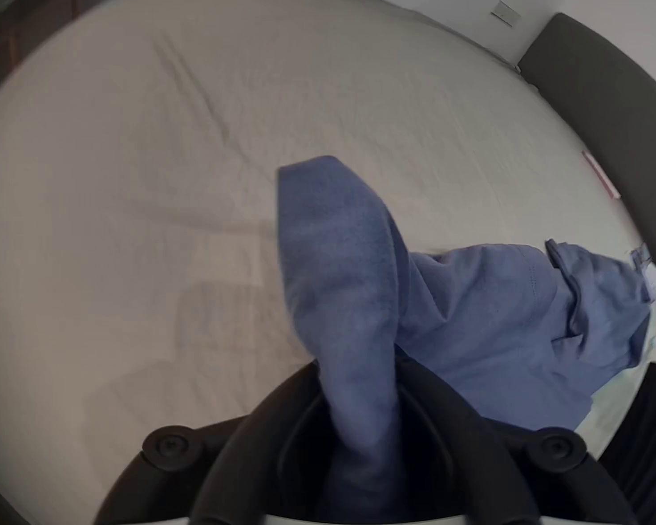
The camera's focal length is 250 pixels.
less depth (pixel (306, 21) vs pixel (509, 156)) - pixel (509, 156)
pixel (208, 253) distance to camera - 0.135 metres
pixel (526, 197) distance from viewpoint - 0.238 metres
